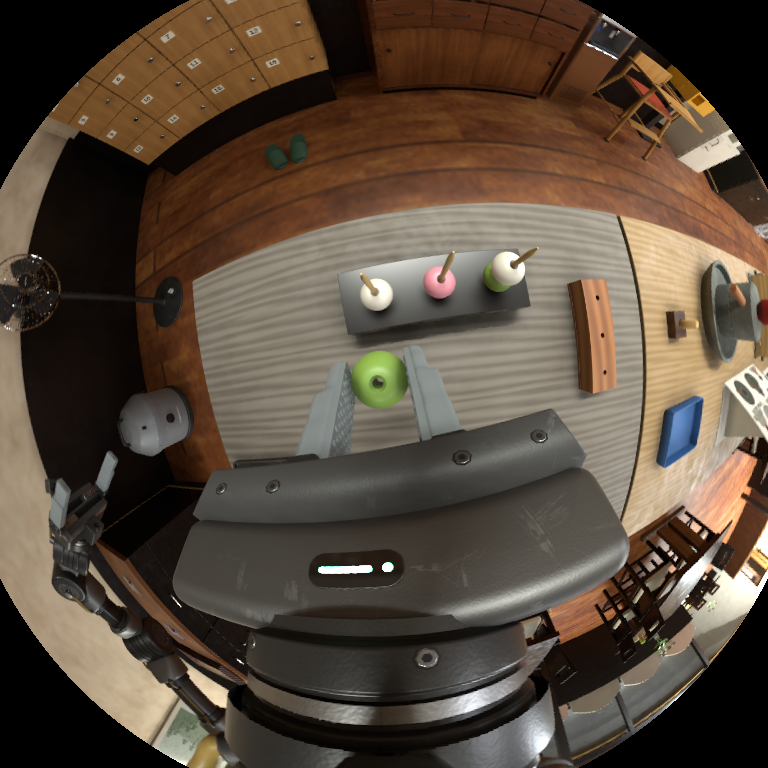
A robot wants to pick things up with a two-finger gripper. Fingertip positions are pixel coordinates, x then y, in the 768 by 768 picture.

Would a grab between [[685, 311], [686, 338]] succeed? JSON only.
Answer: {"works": true}

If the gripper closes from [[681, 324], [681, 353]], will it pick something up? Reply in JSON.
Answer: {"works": false, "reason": "finger_hits_object"}

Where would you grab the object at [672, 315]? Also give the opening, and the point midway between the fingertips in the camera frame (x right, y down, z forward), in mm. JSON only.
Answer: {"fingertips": [[683, 309], [687, 339]], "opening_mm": 55, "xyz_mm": [543, -108, 225]}

